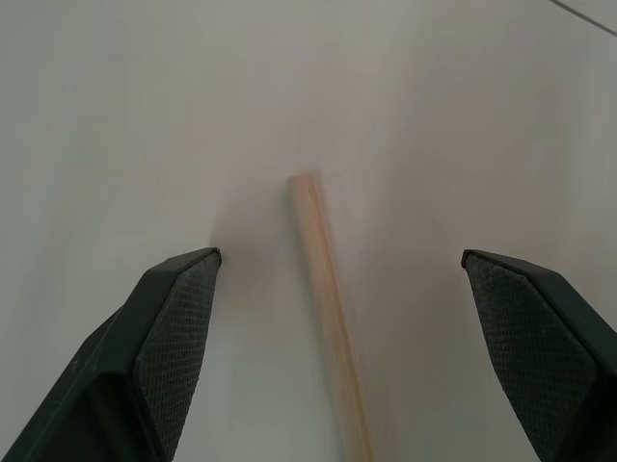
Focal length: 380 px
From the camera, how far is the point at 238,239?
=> about 107 millimetres
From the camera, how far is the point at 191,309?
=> about 80 millimetres
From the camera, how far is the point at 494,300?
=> about 86 millimetres
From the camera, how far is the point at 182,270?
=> about 77 millimetres
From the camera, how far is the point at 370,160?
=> about 111 millimetres
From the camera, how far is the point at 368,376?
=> about 101 millimetres
